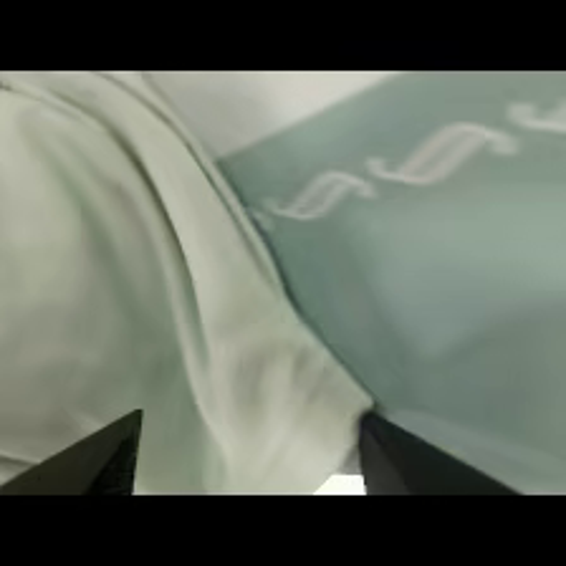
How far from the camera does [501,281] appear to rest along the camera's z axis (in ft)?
0.402

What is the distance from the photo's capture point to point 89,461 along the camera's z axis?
5.89 inches

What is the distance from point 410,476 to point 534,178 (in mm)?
81

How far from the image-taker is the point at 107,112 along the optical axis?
0.607ft

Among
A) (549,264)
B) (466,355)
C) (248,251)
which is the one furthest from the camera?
(248,251)

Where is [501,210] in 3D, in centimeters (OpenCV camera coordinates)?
(5.2, -2.1, 11.7)

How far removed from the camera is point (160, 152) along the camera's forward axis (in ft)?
0.580

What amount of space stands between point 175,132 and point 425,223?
0.081 m

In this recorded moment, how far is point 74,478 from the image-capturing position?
5.49 inches

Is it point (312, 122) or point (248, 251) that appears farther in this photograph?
point (248, 251)

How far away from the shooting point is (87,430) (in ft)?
0.729

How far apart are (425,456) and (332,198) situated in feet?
0.235

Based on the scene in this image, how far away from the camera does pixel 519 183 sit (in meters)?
0.113

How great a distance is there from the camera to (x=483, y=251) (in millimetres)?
123

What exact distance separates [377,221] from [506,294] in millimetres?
33

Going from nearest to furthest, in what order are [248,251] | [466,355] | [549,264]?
1. [549,264]
2. [466,355]
3. [248,251]

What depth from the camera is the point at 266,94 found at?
14.5cm

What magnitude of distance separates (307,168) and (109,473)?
97mm

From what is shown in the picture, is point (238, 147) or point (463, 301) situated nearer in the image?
point (463, 301)

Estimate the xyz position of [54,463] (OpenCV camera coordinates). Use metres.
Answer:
(-0.049, 0.037, 0.147)

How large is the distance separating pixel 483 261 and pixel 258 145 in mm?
65

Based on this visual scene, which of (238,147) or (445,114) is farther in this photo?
(238,147)

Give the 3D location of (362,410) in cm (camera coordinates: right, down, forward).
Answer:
(3.4, 2.7, 16.8)
